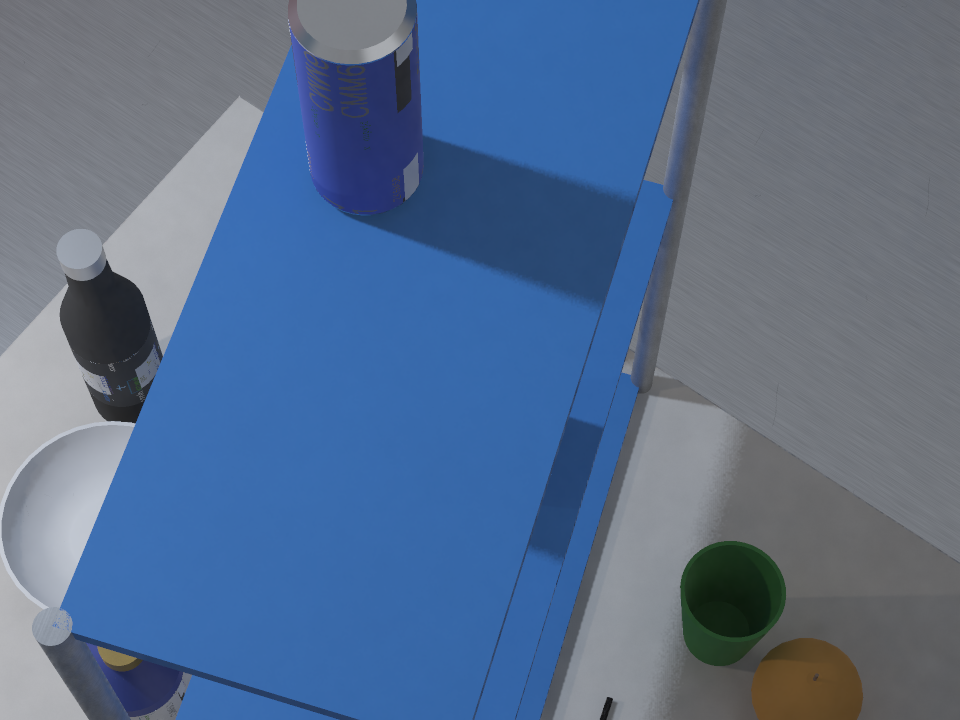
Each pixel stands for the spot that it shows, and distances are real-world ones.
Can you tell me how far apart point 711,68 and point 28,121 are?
1.551m

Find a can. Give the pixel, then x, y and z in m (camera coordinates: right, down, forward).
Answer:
(360, 100), at (-0.050, -0.108, 0.845)

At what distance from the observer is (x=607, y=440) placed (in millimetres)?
1517

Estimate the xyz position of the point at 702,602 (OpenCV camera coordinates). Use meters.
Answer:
(0.161, 0.175, 1.466)

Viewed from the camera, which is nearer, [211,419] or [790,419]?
[211,419]

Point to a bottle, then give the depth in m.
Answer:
[107,328], 1.393 m

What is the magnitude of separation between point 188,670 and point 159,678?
1.649 ft

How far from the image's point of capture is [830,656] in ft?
4.562

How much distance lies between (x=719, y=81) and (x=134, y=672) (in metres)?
1.443

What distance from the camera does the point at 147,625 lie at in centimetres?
85.6

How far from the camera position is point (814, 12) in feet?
8.517

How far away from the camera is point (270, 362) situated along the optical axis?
2.977 feet

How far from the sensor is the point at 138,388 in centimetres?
147.6

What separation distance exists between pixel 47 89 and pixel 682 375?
0.873 m

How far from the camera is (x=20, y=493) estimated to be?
1.480m

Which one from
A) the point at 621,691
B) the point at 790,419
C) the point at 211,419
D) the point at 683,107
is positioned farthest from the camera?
the point at 790,419

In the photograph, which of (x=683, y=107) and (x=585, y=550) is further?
(x=585, y=550)

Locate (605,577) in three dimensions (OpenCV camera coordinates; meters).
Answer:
(0.092, 0.159, 1.483)

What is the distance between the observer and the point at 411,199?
0.943 meters
